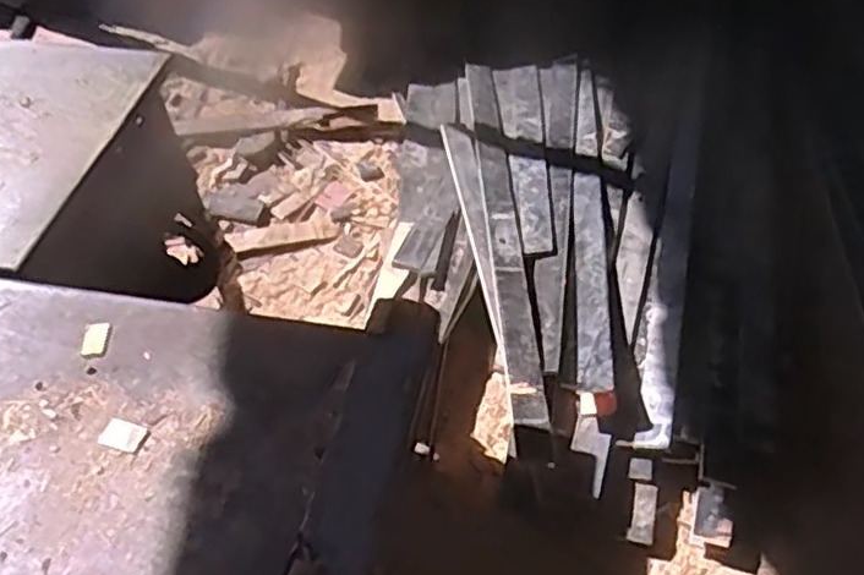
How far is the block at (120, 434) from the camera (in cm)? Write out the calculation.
Edges: (103, 429), (143, 443)
Physical span ≈ 3.9 cm
Span in pixels = √((143 − 103)² + (443 − 429)²) = 42 px
Focal length ≈ 800 px
Distance = focal length × physical span / span in pixels = 800 × 3.9 / 42 = 74.3 cm
